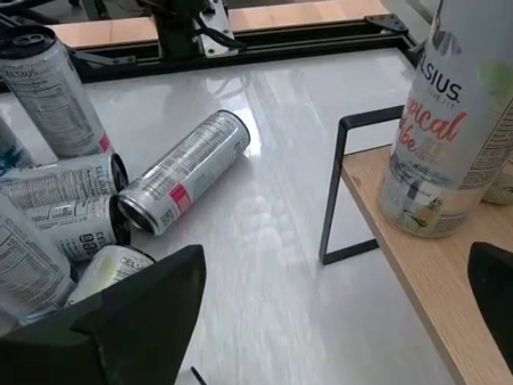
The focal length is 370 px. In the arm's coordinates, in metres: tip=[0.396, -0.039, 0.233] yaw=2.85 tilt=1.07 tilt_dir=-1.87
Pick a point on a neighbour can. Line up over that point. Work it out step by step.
Neighbour can: pixel (3, 261)
Where the gripper would land: below the picture
Error right in the picture: about -0.201 m
Error up in the picture: about 0.067 m
Picture right, in the arm's axes = (cos(yaw), sin(yaw)) = (cos(2.85), sin(2.85)) = (-0.958, 0.287)
Picture up, in the arm's axes = (-sin(yaw), cos(yaw)) = (-0.287, -0.958)
Move = error right * picture right + error up * picture up = -0.201 * (-0.958, 0.287) + 0.067 * (-0.287, -0.958) = (0.173, -0.122) m
Target = tip + move = (0.396, -0.039) + (0.173, -0.122) = (0.569, -0.161) m
Length of the move = sqrt(0.173^2 + (-0.122)^2) = 0.212 m
Lined up to begin with (within 0.02 m)? 0.212 >= 0.02, so no
